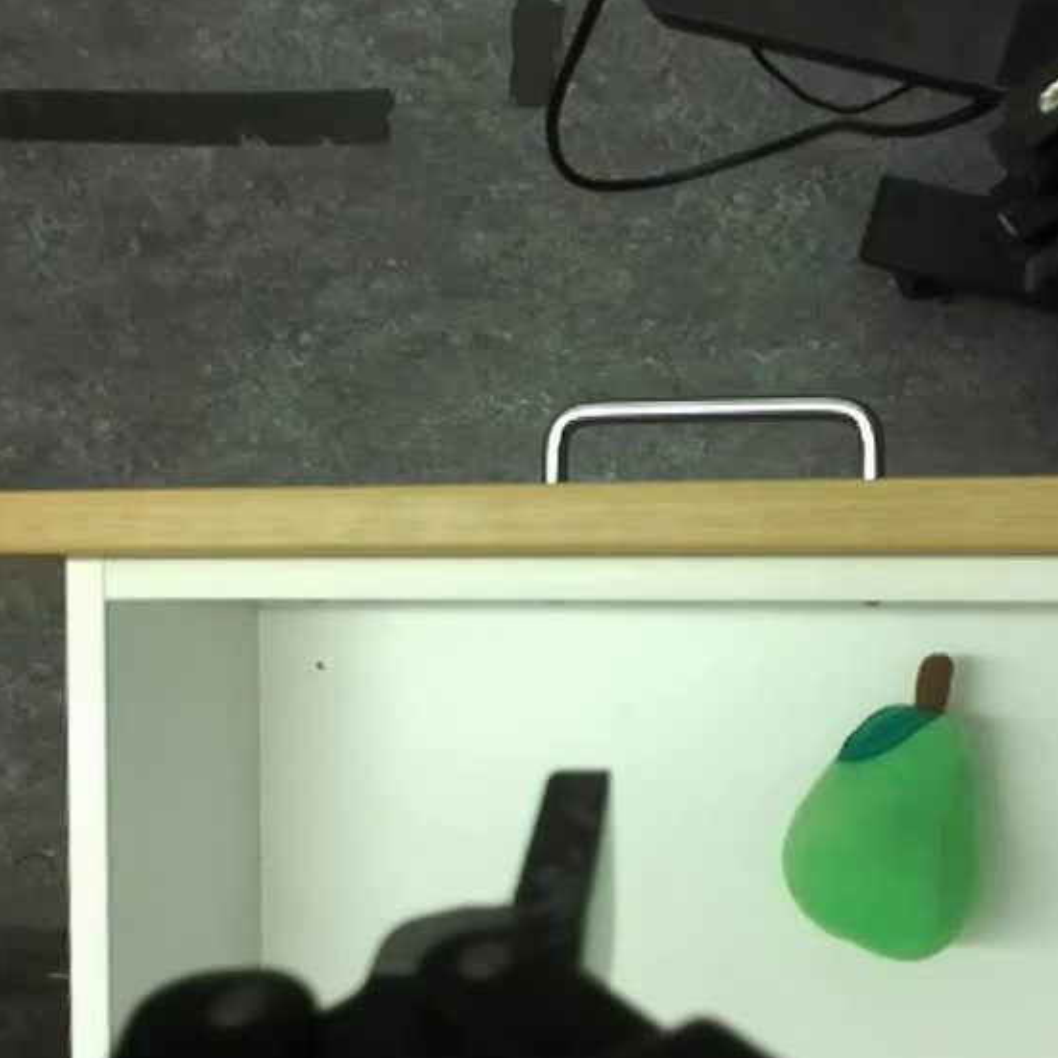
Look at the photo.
Tell me if the green pear plushie located at (886, 841) is wider than 10 centimetres.
Answer: no
What is the distance between the camera and the green pear plushie located at (886, 841), in centimeters? Leave out the unit.
Answer: 39.6
